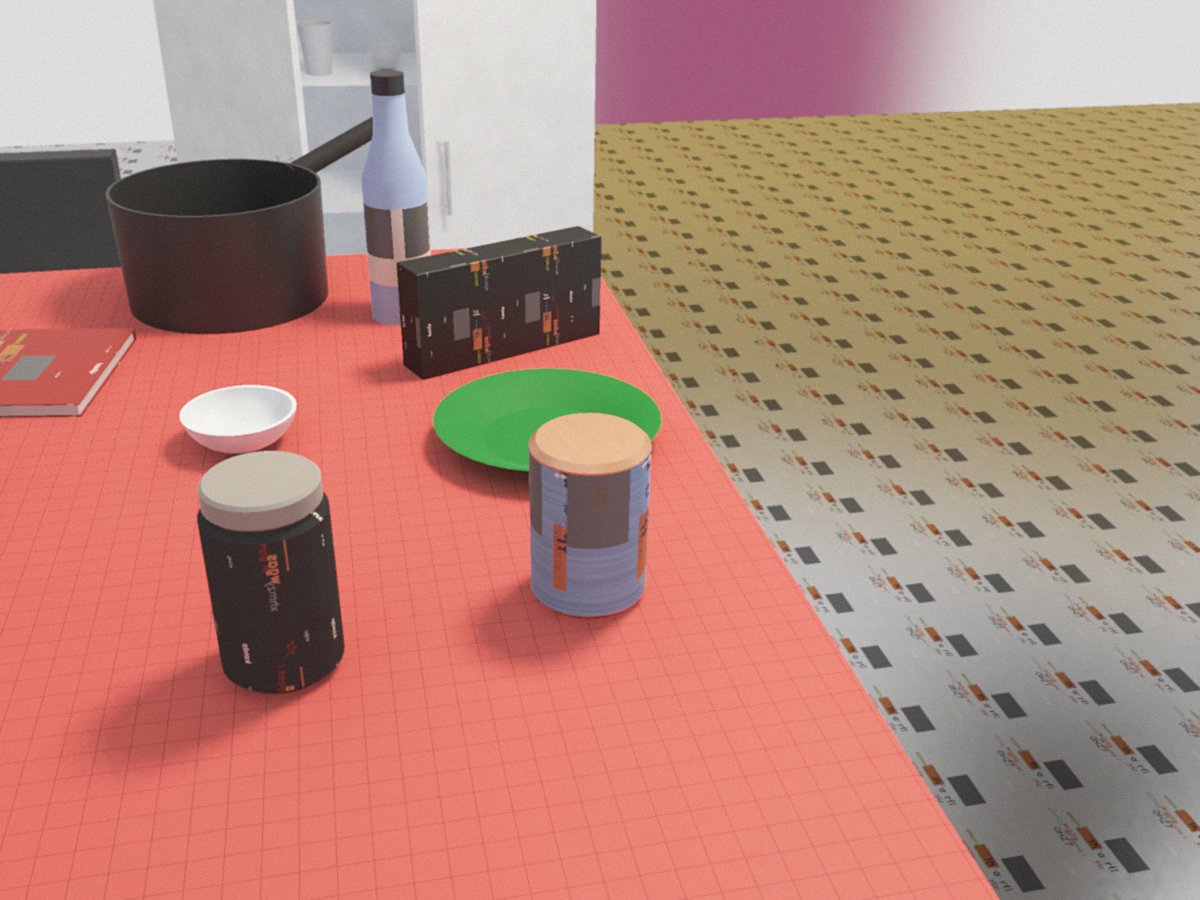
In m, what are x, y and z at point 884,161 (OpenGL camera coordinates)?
(1.198, 1.215, -5.011)

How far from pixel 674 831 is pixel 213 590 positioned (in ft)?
0.909

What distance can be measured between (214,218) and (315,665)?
551mm

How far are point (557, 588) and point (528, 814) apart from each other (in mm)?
166

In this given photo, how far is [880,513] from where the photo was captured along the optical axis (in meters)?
2.503

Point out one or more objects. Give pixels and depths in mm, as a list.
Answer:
- bottle (392, 196): 1089 mm
- jar (271, 570): 628 mm

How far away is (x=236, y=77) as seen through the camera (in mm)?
2200

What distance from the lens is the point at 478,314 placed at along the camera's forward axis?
1046mm

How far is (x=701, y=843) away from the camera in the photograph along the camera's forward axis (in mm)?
581

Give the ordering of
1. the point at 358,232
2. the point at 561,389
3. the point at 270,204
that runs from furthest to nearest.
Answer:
the point at 358,232
the point at 270,204
the point at 561,389

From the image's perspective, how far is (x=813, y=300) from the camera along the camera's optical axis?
3.581 meters

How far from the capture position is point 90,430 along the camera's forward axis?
0.950 meters

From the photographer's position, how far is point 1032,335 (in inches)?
132.61

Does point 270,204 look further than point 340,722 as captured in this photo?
Yes

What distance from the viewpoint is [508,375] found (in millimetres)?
1004

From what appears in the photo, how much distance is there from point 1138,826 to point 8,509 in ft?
5.207

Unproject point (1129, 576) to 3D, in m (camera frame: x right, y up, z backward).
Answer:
(1.028, -0.246, -2.311)

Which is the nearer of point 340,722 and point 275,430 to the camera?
point 340,722
